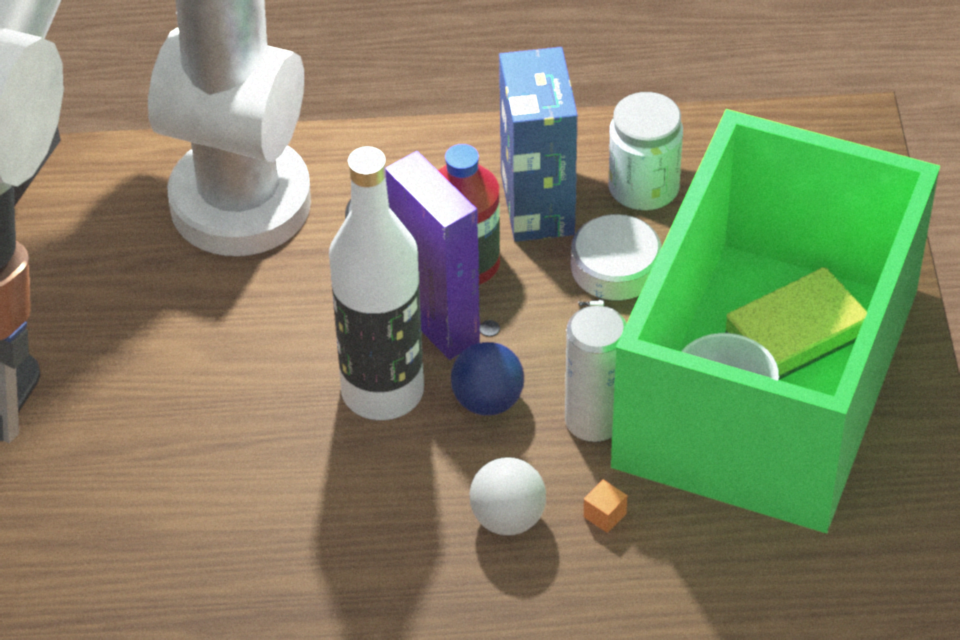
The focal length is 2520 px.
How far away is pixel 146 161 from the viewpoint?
2.499 meters

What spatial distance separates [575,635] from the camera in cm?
213.5

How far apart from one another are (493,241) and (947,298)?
1067 millimetres

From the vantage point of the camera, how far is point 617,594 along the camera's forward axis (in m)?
2.161

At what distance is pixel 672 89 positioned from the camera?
3.499m

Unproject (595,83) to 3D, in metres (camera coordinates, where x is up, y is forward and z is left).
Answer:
(0.329, 3.509, -0.161)

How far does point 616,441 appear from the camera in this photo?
7.271ft

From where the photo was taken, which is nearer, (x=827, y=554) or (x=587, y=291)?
(x=827, y=554)

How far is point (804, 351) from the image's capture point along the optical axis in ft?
7.526

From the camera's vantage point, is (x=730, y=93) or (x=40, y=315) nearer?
(x=40, y=315)

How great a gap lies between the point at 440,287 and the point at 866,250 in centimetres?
40.5

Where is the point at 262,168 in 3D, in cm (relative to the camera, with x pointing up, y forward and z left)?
(14.3, 237.9, 20.5)

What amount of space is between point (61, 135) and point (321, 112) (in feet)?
3.219

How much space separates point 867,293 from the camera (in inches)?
93.38

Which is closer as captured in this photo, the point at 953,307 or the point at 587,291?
the point at 587,291

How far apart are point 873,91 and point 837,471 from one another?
56.97 inches

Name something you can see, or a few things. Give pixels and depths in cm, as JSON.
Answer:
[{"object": "can", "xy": [591, 372], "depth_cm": 218.7}, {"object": "sponge", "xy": [801, 321], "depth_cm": 231.4}]

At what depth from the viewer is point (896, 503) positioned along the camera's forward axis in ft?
7.280
